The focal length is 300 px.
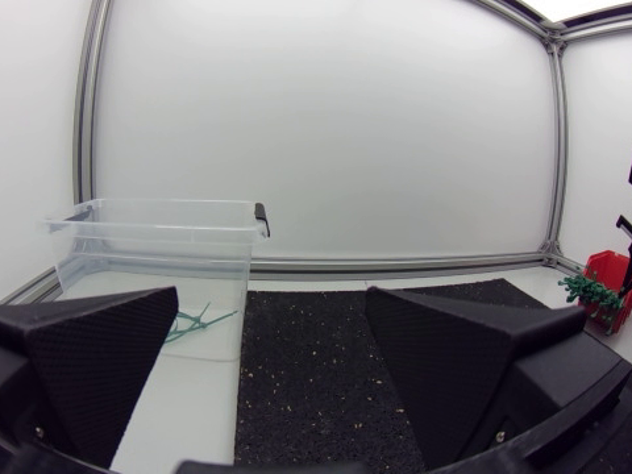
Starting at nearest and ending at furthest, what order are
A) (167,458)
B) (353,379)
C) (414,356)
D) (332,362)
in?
(414,356), (167,458), (353,379), (332,362)

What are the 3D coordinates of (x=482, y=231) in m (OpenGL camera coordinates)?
(0.470, 0.008, -0.746)

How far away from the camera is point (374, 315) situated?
0.099 metres

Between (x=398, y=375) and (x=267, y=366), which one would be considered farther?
(x=267, y=366)

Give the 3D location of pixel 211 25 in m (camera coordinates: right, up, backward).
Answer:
(-0.203, 0.439, -0.478)

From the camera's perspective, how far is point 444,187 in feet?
2.245

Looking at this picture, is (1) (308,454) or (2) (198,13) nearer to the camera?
(1) (308,454)

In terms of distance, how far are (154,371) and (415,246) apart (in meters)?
0.616

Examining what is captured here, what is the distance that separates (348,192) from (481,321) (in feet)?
1.965

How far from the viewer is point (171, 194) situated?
566 millimetres

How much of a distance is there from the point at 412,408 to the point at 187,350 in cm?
33.9

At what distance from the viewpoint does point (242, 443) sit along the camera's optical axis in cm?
20.9

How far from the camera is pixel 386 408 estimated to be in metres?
0.267

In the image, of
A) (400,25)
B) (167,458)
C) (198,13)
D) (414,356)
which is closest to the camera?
(414,356)

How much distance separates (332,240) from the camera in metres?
0.662

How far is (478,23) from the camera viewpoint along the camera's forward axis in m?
0.585

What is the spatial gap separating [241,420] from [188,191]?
0.473 metres

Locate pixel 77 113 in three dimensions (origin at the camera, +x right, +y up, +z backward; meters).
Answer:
(-0.478, 0.247, -0.423)

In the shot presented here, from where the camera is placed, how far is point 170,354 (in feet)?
1.062

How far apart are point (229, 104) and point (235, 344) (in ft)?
1.477

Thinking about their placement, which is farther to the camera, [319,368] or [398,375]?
[319,368]

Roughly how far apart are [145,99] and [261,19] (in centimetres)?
30.0

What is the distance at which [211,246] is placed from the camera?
0.915 feet
